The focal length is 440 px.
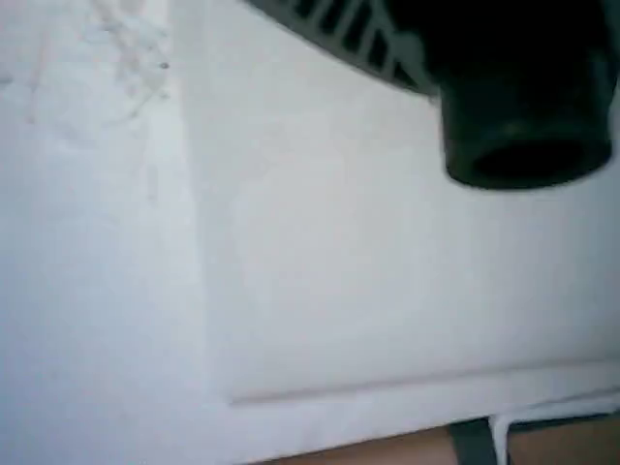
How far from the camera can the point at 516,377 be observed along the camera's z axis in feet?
0.897

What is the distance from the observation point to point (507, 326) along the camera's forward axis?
0.278 metres

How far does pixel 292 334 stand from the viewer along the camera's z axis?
31.5 cm

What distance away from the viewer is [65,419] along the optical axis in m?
0.357

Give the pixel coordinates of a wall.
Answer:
(292, 243)

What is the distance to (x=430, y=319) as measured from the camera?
292mm

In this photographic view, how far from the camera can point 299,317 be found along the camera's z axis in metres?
0.313
